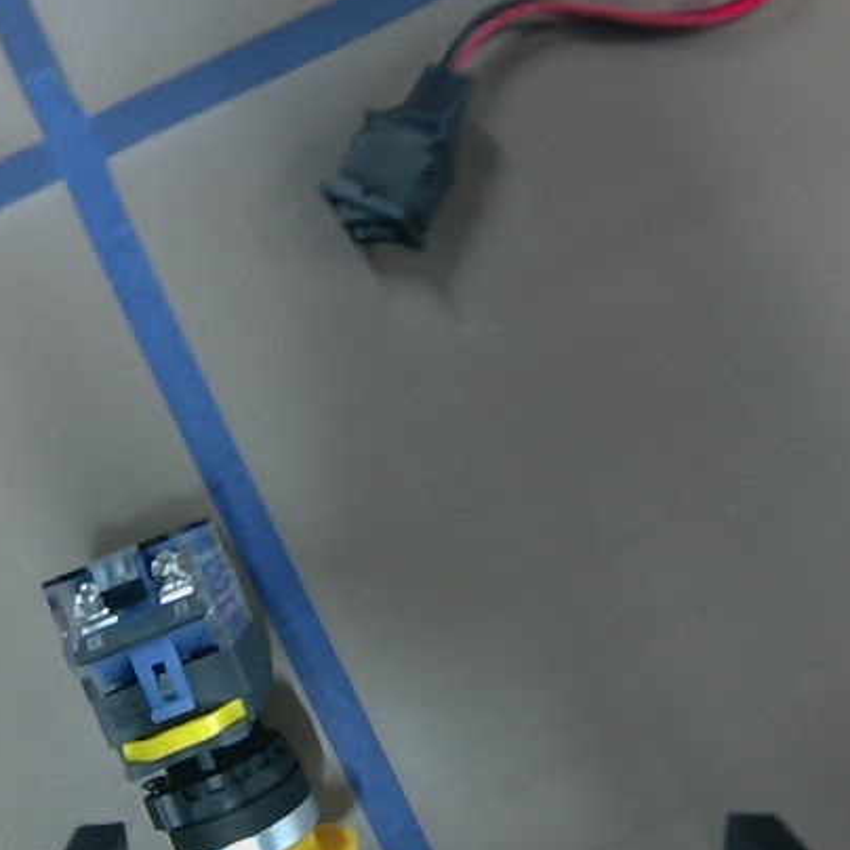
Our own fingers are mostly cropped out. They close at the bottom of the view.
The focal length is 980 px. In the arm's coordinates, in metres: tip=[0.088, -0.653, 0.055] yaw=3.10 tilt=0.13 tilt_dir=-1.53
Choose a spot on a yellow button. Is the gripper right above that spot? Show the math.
Yellow button: at (188, 762)
Going straight down, the gripper lands at: (403, 754)
Offset right in the picture ≈ -0.044 m
Offset up in the picture ≈ 0.005 m
Picture right, in the arm's axes = (cos(yaw), sin(yaw)) = (cos(3.10), sin(3.10)) = (-0.999, 0.042)
Picture up, in the arm's axes = (-sin(yaw), cos(yaw)) = (-0.042, -0.999)
Move = offset right * picture right + offset up * picture up = -0.044 * (-0.999, 0.042) + 0.005 * (-0.042, -0.999) = (0.044, -0.007) m
Target = tip + move = (0.088, -0.653) + (0.044, -0.007) = (0.132, -0.660) m
Distance to move = sqrt(0.044^2 + (-0.007)^2) = 0.045 m
Lined up (within 0.02 m)? 0.045 >= 0.02, so no
